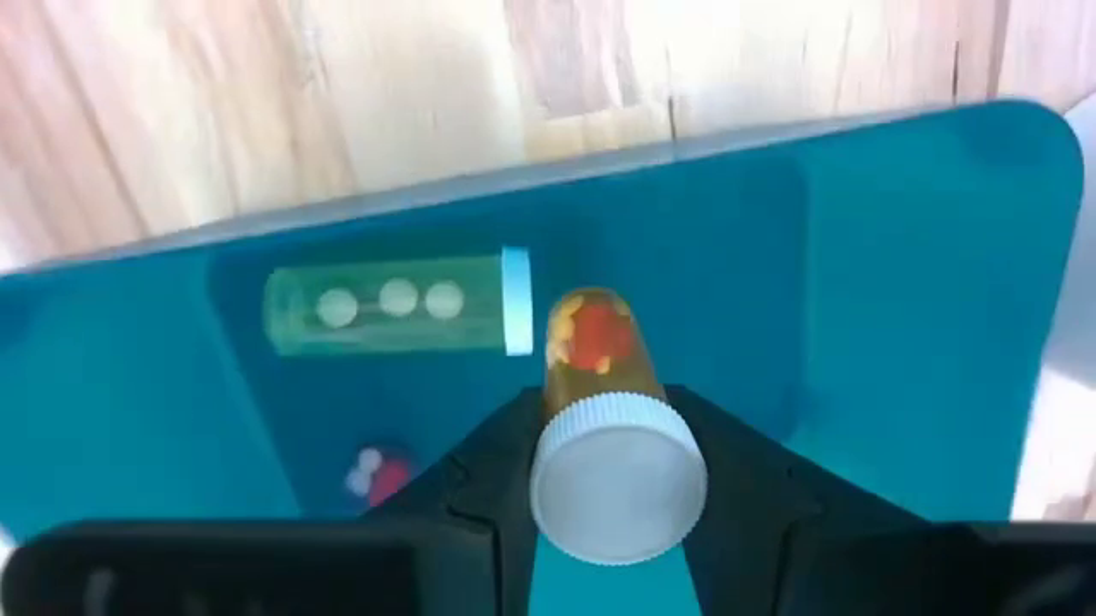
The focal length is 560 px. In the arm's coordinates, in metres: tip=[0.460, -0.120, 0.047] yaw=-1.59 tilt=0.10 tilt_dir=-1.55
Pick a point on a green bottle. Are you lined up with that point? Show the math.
Green bottle: at (399, 305)
Where the gripper would land: (606, 405)
Error right in the picture ≈ -0.046 m
Error up in the picture ≈ 0.007 m
Picture right, in the arm's axes = (cos(yaw), sin(yaw)) = (cos(-1.59), sin(-1.59)) = (-0.019, -1.000)
Picture up, in the arm's axes = (-sin(yaw), cos(yaw)) = (1.000, -0.019)
Move = error right × picture right + error up × picture up = -0.046 × (-0.019, -1.000) + 0.007 × (1.000, -0.019) = (0.008, 0.046) m
Goal = tip + move = (0.460, -0.120) + (0.008, 0.046) = (0.468, -0.074) m
Length of the move = √(0.008² + 0.046²) = 0.047 m
Lined up (within 0.02 m)? 0.047 ≥ 0.02, so no
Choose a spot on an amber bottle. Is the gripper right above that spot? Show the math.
Amber bottle: at (595, 344)
Where the gripper would land: (606, 405)
Error right in the picture ≈ -0.004 m
Error up in the picture ≈ 0.017 m
Picture right, in the arm's axes = (cos(yaw), sin(yaw)) = (cos(-1.59), sin(-1.59)) = (-0.019, -1.000)
Picture up, in the arm's axes = (-sin(yaw), cos(yaw)) = (1.000, -0.019)
Move = error right × picture right + error up × picture up = -0.004 × (-0.019, -1.000) + 0.017 × (1.000, -0.019) = (0.017, 0.004) m
Goal = tip + move = (0.460, -0.120) + (0.017, 0.004) = (0.477, -0.116) m
Length of the move = √(0.017² + 0.004²) = 0.017 m
Lined up (within 0.02 m)? 0.017 < 0.02, so yes
